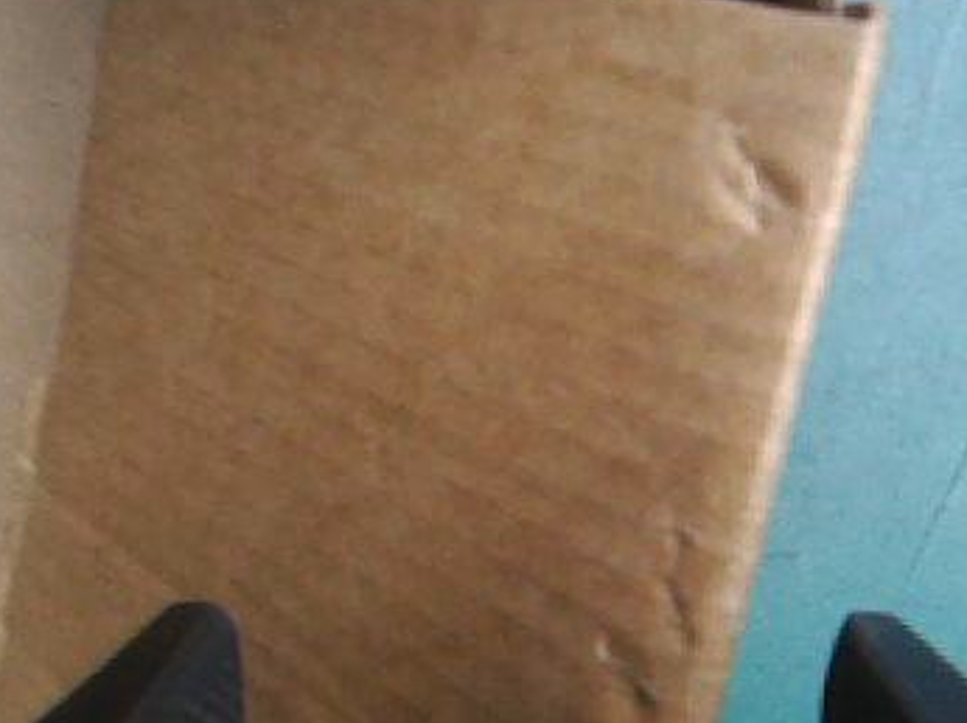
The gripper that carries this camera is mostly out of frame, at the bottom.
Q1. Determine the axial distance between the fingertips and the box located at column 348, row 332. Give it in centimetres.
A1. The approach depth from the fingertips to the box located at column 348, row 332 is about 2.6 centimetres.

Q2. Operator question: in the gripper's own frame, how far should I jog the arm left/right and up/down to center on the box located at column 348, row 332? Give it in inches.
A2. Aligning the claw with the box located at column 348, row 332 in the gripper's own frame takes 0.7 inches left and 1.0 inches up.

